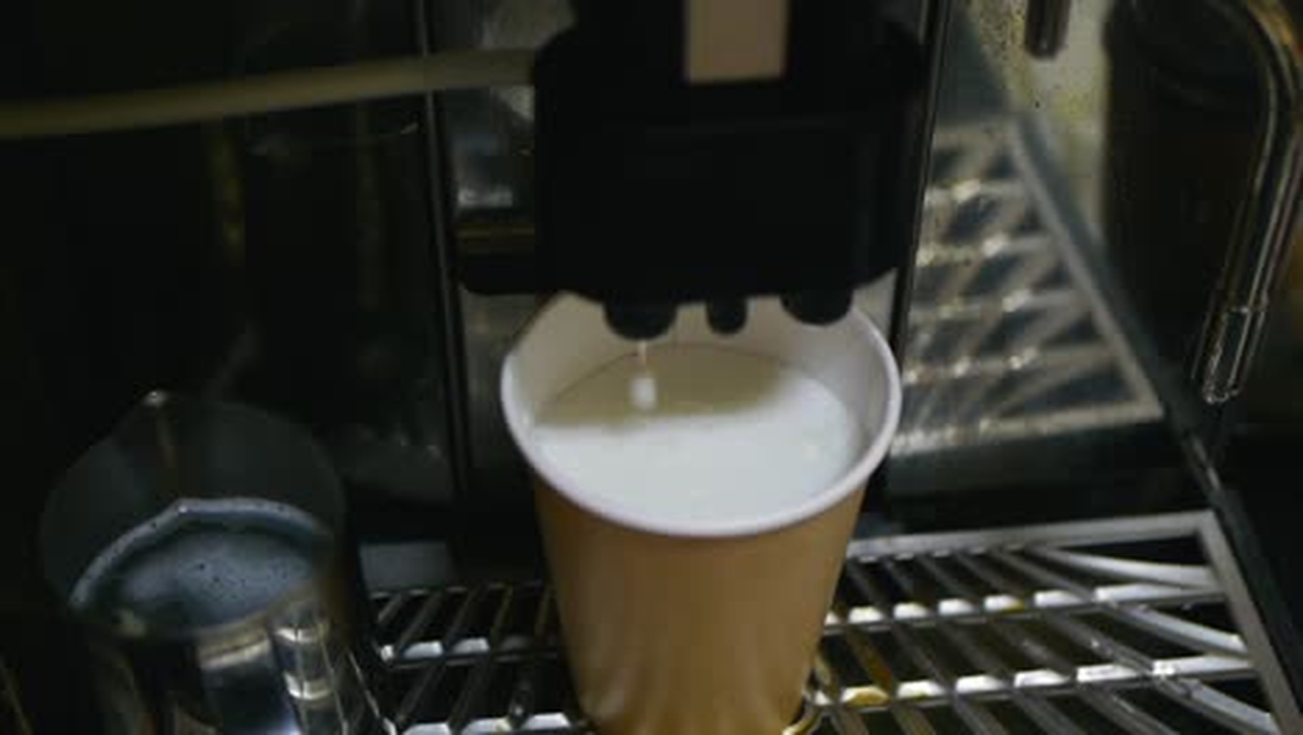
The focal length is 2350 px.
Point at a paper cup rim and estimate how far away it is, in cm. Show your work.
Position in the image: (714, 524)
Endpoints: (527, 457), (886, 452)
Apparent size = √((886 - 527)² + (457 - 452)²) = 359 px
Actual size ≈ 8.1 cm
Distance = focal length × actual size / apparent size = 2350 × 8.1 / 359 = 53.0 cm
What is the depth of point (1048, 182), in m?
0.633
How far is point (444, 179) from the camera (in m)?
0.585
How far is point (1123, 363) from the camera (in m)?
0.671
